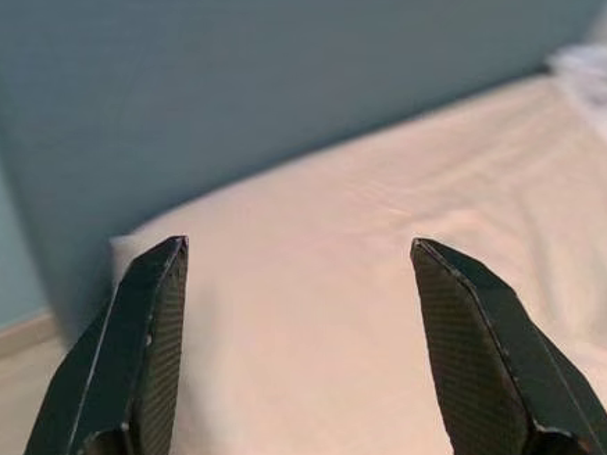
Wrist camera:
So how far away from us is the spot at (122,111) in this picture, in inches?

Around 18.6 inches.

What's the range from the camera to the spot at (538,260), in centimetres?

The camera is 64.0 centimetres from the spot at (538,260).

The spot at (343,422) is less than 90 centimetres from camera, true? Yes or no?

yes

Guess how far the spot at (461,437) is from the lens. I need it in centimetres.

Close to 9.2 centimetres.

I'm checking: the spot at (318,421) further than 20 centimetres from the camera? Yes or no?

yes

